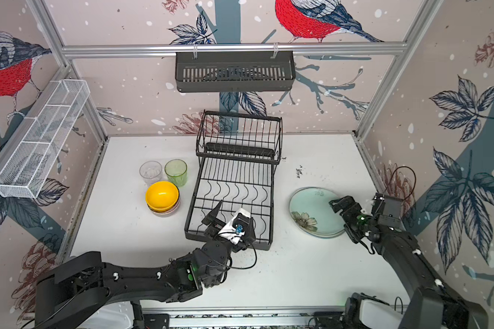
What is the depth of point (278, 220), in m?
0.95
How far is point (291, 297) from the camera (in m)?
0.81
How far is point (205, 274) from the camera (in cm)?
59.0
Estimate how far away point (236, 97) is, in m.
1.14
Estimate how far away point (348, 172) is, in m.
1.10
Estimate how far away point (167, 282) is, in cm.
55.2
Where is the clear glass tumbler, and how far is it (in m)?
(150, 171), 1.068 m
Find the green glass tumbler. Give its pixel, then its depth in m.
(176, 170), 1.058 m
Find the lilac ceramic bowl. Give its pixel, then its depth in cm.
(173, 209), 91.4 cm
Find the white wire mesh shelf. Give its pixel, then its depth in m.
(45, 129), 0.818 m
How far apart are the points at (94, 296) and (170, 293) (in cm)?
17.0
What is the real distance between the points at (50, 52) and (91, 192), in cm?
51.8
